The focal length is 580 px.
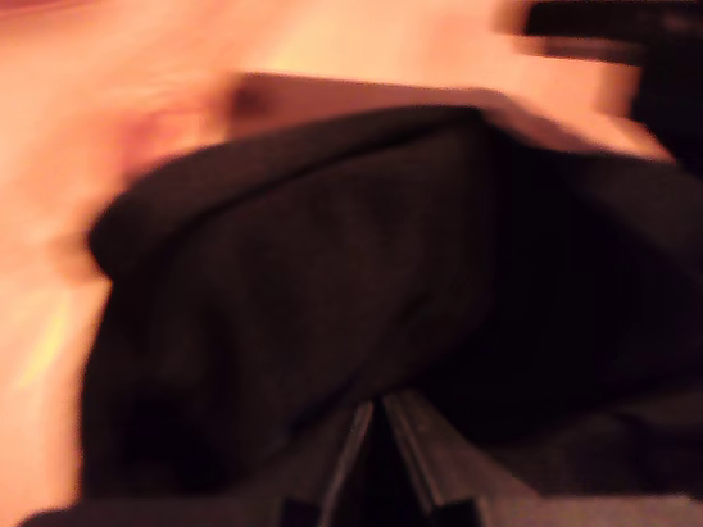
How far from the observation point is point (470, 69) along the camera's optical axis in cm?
24.0

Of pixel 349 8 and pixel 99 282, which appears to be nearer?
pixel 99 282

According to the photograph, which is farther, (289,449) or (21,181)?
(21,181)

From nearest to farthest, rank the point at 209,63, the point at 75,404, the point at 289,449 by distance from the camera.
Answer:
the point at 289,449 → the point at 75,404 → the point at 209,63

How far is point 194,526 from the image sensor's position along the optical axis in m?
0.055

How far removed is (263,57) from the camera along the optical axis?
221mm

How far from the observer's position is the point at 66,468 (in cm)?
14.6

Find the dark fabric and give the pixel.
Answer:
(323, 277)

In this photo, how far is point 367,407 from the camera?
4.32 inches

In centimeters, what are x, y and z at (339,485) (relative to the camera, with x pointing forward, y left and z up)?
(8.5, 0.2, -3.3)

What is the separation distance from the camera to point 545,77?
24.6 cm

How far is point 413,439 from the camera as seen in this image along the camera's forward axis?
95mm

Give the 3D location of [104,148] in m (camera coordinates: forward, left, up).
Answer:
(0.191, 0.080, 0.038)

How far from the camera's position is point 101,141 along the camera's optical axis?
0.629 ft

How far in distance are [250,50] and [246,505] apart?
197 mm

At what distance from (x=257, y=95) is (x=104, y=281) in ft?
0.287

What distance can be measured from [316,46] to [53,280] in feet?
0.427

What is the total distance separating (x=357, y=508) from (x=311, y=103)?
15.1 cm
